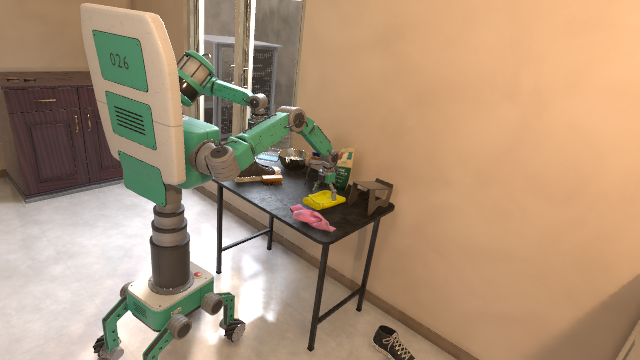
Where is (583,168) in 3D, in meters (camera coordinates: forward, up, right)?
(1.415, 0.044, 1.015)

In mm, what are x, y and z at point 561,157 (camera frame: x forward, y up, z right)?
(1455, 89, 956)

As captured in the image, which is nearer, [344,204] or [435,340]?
[344,204]

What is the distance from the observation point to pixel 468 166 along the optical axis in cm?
170.7

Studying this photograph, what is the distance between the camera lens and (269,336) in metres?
1.96

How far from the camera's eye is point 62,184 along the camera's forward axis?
3029mm

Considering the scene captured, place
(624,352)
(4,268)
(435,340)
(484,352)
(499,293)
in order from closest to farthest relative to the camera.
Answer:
1. (624,352)
2. (499,293)
3. (484,352)
4. (435,340)
5. (4,268)

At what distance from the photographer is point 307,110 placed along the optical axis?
2296 mm

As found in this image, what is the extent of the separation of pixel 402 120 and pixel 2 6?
3.20 metres

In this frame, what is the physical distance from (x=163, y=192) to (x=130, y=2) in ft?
9.90

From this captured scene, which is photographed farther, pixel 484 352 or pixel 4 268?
pixel 4 268

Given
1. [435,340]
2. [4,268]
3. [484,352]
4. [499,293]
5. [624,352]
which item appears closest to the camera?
[624,352]

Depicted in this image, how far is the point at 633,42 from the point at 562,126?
339mm

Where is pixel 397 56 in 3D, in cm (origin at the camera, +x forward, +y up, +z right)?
(182.0, 61.1, 38.4)

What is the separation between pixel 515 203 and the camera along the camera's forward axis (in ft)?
5.27

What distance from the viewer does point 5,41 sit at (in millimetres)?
2921

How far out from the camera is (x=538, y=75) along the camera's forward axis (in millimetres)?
1446

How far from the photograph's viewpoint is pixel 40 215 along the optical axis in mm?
2742

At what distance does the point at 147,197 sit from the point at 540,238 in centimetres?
161.7

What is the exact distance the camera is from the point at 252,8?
254.3cm

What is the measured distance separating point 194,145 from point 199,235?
1618 mm

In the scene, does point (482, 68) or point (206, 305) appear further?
point (206, 305)

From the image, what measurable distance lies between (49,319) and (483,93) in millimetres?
2383
